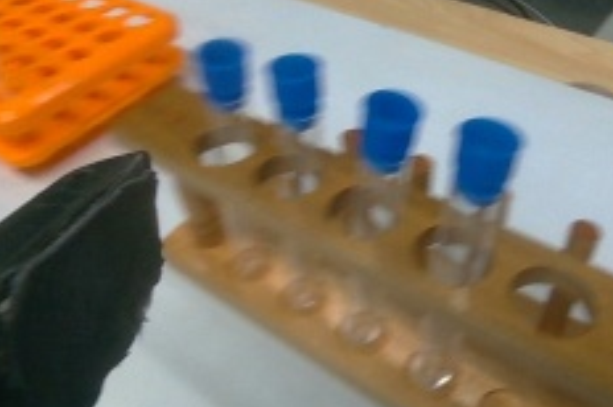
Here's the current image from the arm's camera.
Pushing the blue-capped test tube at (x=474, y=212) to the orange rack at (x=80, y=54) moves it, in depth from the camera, farther
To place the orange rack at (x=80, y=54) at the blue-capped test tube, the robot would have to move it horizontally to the right in the image.
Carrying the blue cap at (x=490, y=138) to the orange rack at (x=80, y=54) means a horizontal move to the left in the frame.
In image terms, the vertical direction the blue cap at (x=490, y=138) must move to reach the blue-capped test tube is down.
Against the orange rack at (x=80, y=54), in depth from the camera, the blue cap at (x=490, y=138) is closer.
